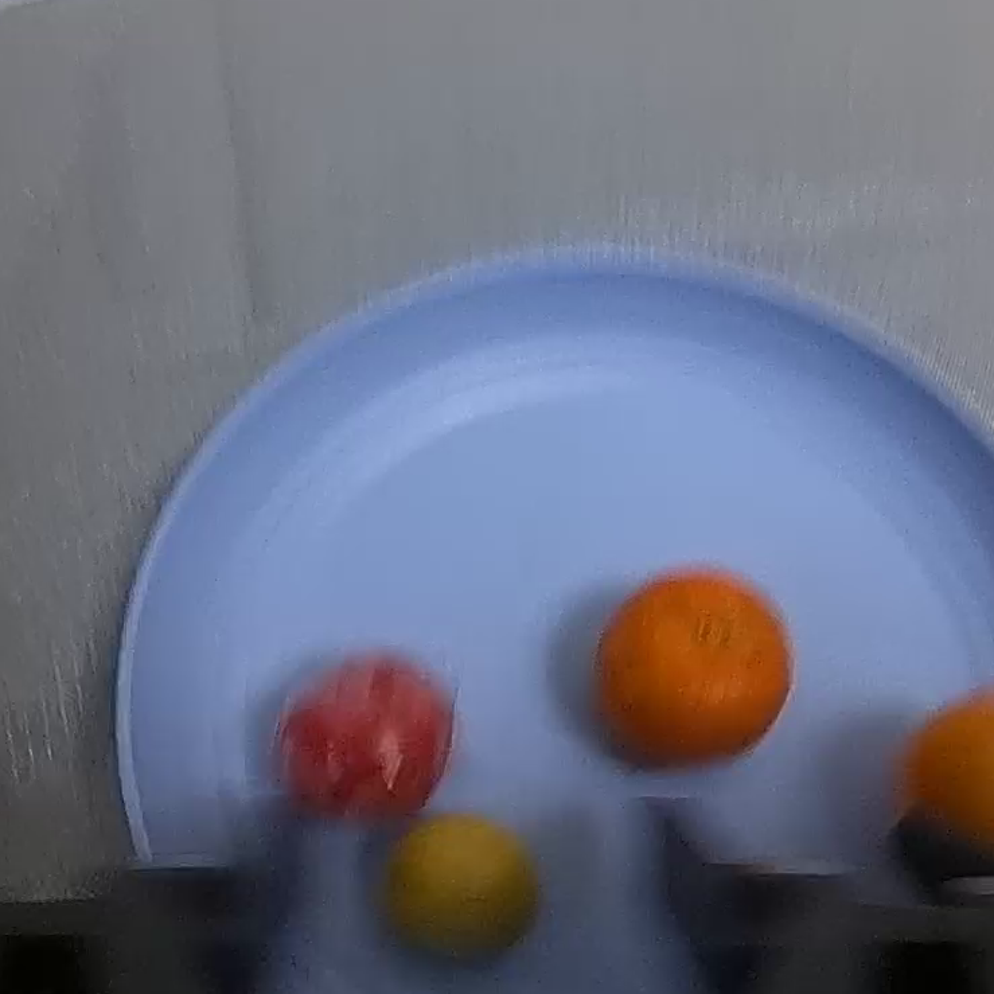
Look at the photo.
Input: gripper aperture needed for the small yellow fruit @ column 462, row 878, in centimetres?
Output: Best guess: 2.6 cm.
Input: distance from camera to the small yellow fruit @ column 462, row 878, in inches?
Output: The camera is 6.4 in from the small yellow fruit @ column 462, row 878.
